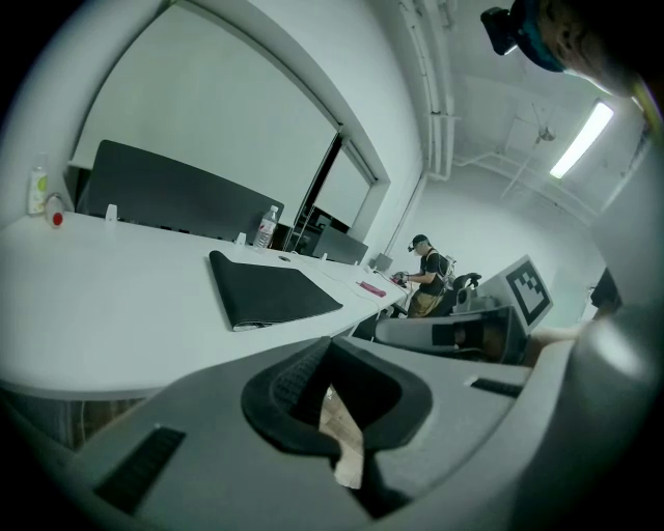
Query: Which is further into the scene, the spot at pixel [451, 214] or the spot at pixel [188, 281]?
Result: the spot at pixel [451, 214]
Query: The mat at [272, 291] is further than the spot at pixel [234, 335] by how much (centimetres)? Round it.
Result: around 19cm
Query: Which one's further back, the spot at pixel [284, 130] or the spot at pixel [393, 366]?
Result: the spot at pixel [284, 130]
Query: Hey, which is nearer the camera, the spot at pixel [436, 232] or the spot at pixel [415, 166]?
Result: the spot at pixel [415, 166]
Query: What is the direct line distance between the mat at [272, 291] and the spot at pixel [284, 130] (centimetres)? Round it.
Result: around 88cm
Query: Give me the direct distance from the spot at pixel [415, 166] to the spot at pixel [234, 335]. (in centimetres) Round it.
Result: around 283cm
